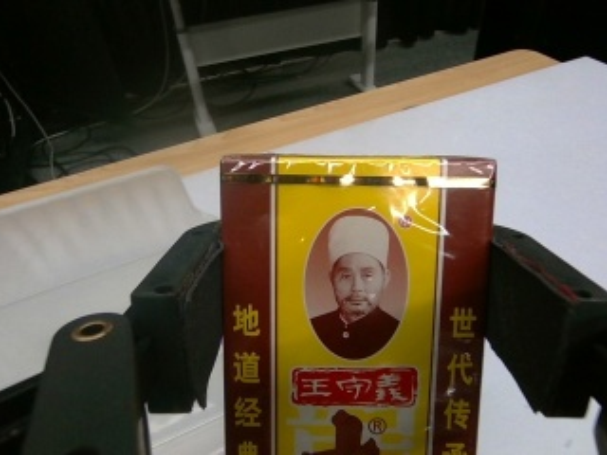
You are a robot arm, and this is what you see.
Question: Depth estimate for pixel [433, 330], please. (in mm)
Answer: Roughly 90 millimetres.

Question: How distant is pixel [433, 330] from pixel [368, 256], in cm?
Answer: Roughly 2.2 centimetres.

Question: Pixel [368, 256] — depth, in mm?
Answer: Roughly 90 millimetres.

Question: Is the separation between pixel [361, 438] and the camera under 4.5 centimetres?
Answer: No.

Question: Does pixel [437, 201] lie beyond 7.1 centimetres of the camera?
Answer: Yes.

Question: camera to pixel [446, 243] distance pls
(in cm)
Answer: Roughly 8.9 centimetres.

